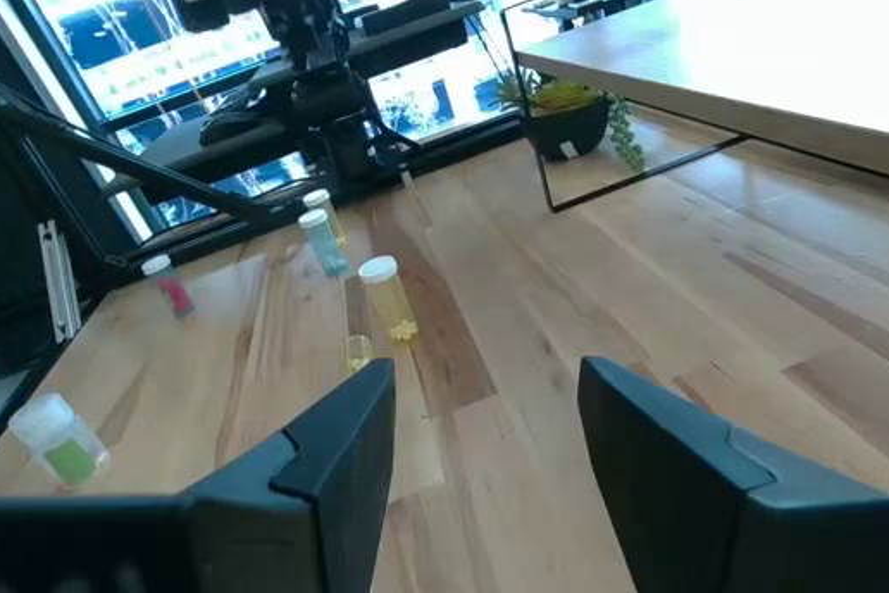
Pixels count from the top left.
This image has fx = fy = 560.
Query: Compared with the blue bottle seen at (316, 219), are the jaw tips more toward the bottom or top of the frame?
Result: Bottom.
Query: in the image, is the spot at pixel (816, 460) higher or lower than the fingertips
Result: Lower.
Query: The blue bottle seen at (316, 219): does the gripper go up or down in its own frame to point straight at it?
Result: Down.
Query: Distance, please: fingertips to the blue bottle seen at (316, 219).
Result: 44.8 cm.
